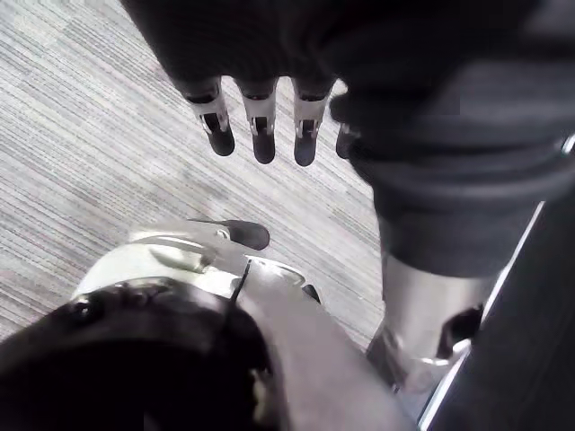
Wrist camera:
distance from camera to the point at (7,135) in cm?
Close to 48.7 centimetres.

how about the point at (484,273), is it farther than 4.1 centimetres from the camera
yep

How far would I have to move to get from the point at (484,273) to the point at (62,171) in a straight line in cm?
About 66.3 centimetres, straight-line.

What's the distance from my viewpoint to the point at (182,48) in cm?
I'd estimate 8.0 centimetres.

